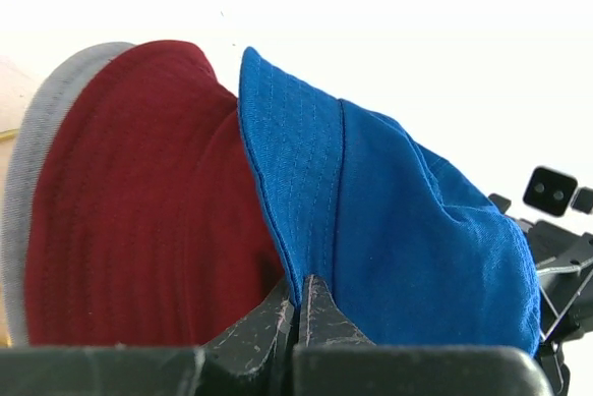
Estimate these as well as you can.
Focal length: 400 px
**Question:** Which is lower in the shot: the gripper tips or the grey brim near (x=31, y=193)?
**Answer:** the gripper tips

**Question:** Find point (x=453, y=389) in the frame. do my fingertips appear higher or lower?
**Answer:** higher

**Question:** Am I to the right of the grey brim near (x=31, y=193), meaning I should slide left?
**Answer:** yes

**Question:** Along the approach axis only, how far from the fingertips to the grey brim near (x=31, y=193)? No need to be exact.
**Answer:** ~3 centimeters

